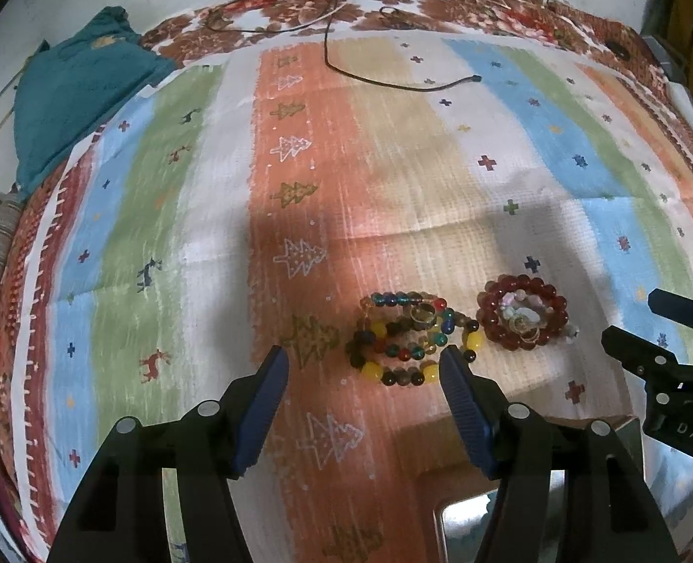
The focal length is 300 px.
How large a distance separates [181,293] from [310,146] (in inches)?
7.35

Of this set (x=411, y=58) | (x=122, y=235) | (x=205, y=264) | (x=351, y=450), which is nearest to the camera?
(x=351, y=450)

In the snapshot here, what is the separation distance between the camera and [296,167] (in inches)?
10.68

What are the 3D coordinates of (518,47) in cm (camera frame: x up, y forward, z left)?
(48.1, 39.7, -34.4)

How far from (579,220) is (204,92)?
508mm

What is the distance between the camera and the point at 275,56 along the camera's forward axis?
372 millimetres

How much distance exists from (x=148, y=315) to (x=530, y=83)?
585 mm

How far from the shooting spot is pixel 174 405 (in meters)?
0.190

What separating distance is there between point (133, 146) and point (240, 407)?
431mm

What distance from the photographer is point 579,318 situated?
7.74 inches

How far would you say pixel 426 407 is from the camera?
184 millimetres

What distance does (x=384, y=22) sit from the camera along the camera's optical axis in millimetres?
426

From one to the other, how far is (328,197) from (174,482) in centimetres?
27.1

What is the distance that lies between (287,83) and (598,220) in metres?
0.408

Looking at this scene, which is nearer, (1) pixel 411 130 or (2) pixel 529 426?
(2) pixel 529 426

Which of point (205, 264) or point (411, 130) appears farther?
point (411, 130)

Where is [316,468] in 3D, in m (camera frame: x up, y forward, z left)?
(-0.121, 0.167, 0.021)

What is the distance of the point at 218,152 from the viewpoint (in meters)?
0.288

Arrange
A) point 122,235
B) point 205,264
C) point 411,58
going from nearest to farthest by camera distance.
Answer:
point 205,264, point 122,235, point 411,58

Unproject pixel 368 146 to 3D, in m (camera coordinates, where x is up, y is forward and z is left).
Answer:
(0.134, 0.278, -0.020)

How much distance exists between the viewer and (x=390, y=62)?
1.135ft

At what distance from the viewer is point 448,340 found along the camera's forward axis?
20.2cm

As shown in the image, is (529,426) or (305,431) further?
(305,431)
